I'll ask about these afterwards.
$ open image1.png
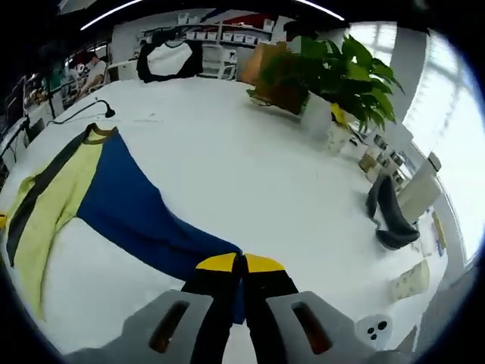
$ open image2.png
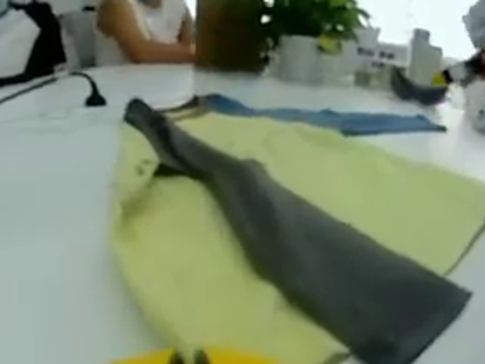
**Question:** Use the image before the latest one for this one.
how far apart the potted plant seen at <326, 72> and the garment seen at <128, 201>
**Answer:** My estimate is 528 millimetres.

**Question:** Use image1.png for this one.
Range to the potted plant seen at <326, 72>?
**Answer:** Roughly 316 millimetres.

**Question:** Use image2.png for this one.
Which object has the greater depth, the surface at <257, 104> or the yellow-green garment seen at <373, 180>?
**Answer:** The surface at <257, 104> sits farther back.

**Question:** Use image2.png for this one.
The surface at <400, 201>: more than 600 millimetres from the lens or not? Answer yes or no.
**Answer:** No.

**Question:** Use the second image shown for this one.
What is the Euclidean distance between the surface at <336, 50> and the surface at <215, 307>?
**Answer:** They're about 948 millimetres apart.

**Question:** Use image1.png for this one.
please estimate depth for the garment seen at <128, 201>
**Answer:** Estimated at 188 millimetres.

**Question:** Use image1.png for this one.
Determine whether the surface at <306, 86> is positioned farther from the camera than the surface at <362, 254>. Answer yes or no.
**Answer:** Yes.

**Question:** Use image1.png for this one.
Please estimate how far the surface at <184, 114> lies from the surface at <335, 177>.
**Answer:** Estimated: 422 millimetres.

